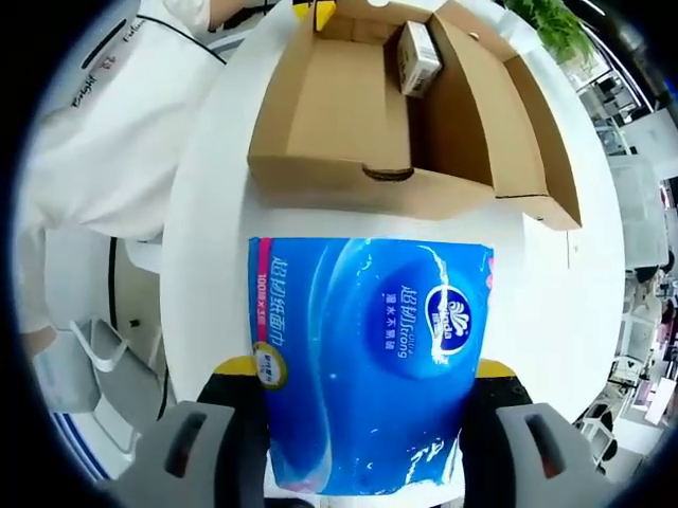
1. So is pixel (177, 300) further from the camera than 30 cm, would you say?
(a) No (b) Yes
(a)
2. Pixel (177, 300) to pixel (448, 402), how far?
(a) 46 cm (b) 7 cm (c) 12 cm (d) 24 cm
(d)
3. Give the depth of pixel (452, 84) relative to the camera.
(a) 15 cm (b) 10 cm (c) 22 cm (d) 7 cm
(a)
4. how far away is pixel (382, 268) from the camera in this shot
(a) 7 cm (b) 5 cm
(a)
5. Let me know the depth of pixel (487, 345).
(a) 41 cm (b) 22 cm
(b)
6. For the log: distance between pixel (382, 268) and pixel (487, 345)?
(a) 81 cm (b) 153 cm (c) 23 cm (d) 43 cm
(c)
